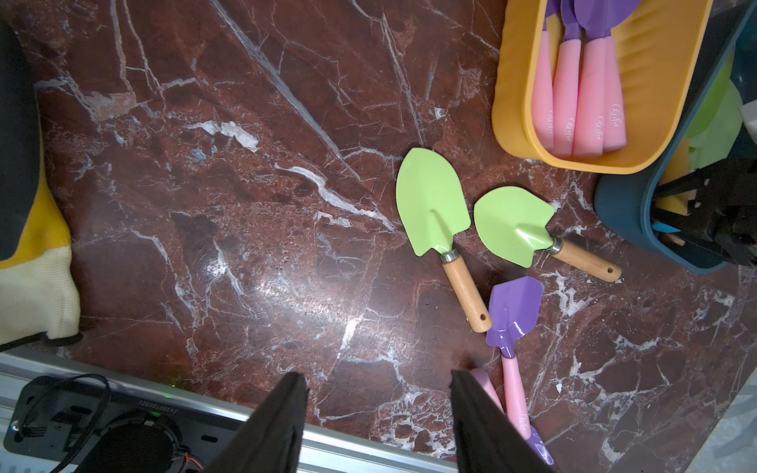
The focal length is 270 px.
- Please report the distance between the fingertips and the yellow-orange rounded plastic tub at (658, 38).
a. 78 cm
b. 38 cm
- b
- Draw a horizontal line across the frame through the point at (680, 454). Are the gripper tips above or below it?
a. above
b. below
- a
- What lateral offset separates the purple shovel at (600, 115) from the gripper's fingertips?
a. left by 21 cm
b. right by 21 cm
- b
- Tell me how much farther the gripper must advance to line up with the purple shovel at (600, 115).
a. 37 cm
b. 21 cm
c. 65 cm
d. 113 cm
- b
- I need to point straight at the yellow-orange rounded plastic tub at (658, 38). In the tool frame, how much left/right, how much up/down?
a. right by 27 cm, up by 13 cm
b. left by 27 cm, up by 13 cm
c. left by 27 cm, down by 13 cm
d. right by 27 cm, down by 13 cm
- a
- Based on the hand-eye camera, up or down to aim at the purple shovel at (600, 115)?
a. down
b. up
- b
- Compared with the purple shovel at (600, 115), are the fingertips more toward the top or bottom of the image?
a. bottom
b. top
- a
